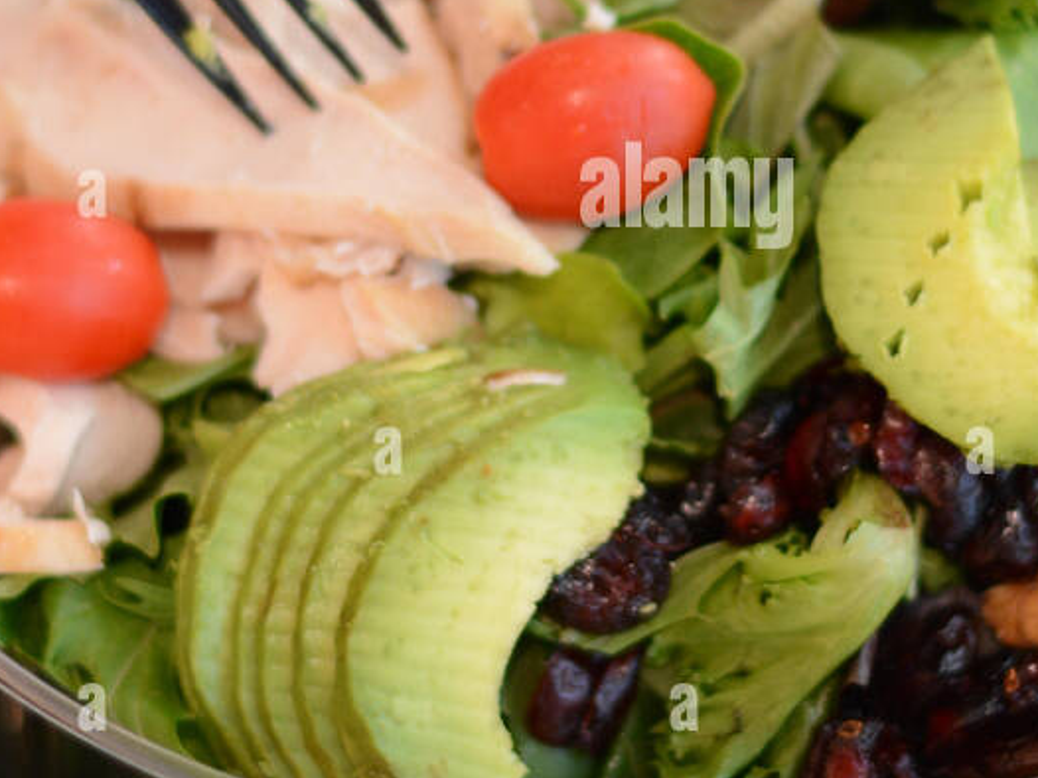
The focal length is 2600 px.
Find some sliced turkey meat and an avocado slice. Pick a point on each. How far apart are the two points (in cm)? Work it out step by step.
Sliced turkey meat: pixel (233, 162), depth ~ 31.3 cm
Avocado slice: pixel (480, 589), depth ~ 27.4 cm
Gap across the image ~ 5.7 cm
Depth gap = 31.3 - 27.4 = 3.9 cm
Straight-line distance = sqrt(gap across the image**2 + depth gap**2) = sqrt(5.7**2 + 3.9**2) = 6.9 cm
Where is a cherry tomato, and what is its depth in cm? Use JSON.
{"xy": [44, 293], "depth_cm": 29.9}
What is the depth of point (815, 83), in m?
0.315
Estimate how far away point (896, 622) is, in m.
0.292
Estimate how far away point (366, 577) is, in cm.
27.4
